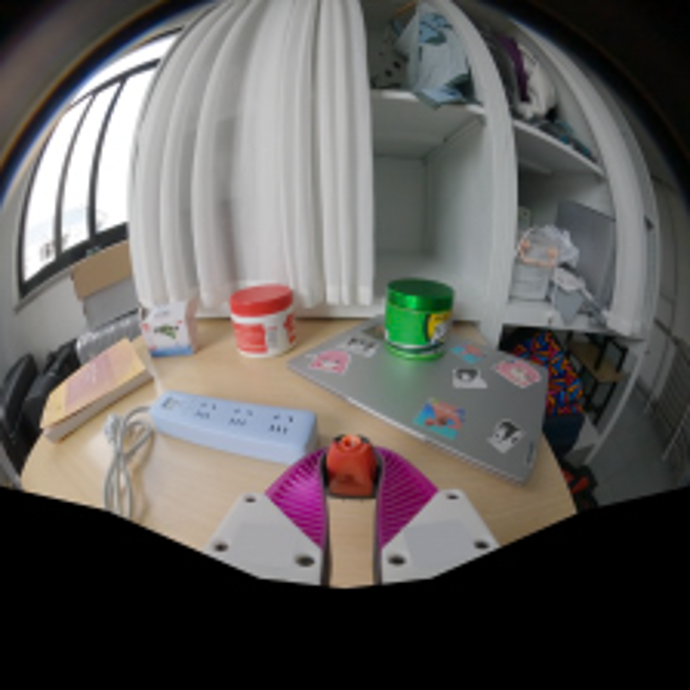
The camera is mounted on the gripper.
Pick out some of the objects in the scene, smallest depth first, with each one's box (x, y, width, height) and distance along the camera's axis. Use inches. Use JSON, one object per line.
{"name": "blue power strip", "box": [151, 391, 166, 74], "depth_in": 8.4}
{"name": "silver laptop", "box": [290, 317, 258, 167], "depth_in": 10.3}
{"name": "green jar", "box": [385, 277, 68, 83], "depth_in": 12.4}
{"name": "red and white jar", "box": [231, 283, 65, 74], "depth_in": 14.0}
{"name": "cardboard box", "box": [139, 299, 58, 58], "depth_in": 14.8}
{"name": "clear plastic container", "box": [508, 234, 50, 68], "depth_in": 17.2}
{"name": "colorful patterned bag", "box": [511, 330, 71, 86], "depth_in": 21.0}

